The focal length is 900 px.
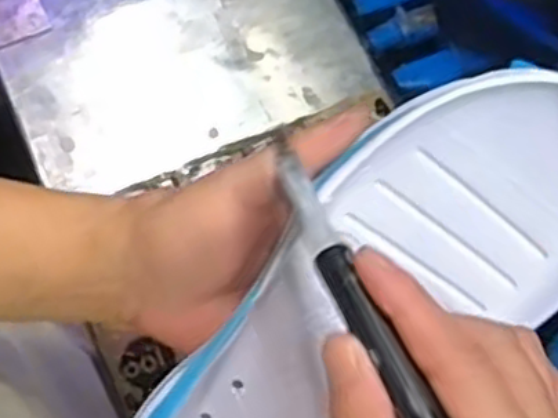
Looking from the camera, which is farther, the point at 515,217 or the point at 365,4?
the point at 365,4

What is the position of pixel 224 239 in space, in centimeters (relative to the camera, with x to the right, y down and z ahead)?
(-2.3, 1.2, 37.1)

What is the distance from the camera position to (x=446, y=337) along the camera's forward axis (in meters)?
0.287

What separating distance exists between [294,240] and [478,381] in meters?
0.107

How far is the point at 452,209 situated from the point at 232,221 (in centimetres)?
8.8

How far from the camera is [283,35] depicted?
604 mm

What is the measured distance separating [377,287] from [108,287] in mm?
141

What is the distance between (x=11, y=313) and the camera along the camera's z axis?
396 millimetres

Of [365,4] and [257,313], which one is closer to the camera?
[257,313]

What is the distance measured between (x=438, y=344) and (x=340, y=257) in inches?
1.81

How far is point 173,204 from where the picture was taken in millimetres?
371

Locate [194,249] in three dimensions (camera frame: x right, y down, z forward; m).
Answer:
(-0.036, 0.017, 0.374)

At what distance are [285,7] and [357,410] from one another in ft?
1.248

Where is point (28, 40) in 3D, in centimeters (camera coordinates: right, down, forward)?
(-16.7, -11.2, 57.9)

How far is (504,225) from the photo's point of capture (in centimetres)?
36.7

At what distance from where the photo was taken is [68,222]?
1.261 feet

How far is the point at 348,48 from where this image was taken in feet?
1.968

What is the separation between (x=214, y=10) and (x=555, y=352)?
1.034 feet

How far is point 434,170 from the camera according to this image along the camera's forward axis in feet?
1.194

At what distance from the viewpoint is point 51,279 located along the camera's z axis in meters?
0.385
